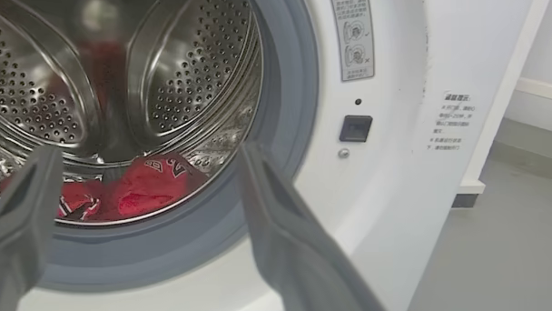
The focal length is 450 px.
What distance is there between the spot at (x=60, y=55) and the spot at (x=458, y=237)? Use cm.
98.4 cm.
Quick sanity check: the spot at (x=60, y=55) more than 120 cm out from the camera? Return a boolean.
False
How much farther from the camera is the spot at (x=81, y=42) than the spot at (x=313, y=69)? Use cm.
28.7 cm.
